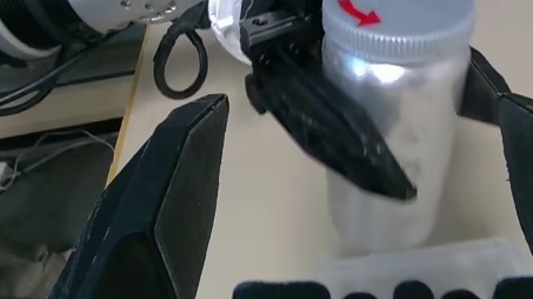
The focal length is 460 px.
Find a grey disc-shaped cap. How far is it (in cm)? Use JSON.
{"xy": [361, 7], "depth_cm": 13.9}
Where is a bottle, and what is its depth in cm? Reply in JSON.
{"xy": [400, 62], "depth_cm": 13.4}
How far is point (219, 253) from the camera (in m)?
0.28
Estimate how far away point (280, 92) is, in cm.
15.5
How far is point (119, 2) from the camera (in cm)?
24.5
